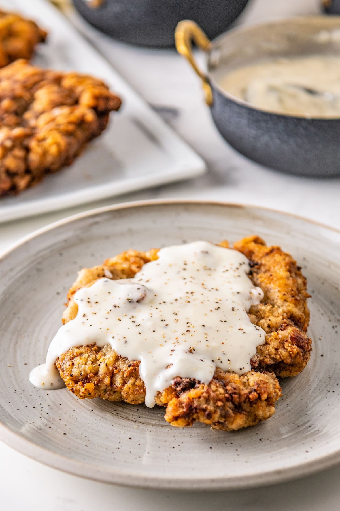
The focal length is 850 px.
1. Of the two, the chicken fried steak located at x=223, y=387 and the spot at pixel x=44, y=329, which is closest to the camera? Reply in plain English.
Looks like the chicken fried steak located at x=223, y=387.
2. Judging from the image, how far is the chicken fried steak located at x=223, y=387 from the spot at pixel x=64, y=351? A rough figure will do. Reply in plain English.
Estimated: 96 mm.
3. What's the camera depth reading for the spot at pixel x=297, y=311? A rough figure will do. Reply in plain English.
Roughly 529 mm from the viewpoint.
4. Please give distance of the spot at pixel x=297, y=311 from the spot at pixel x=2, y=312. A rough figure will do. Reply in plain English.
~190 mm
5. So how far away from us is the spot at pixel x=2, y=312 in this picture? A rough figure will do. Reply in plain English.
556 mm or so.
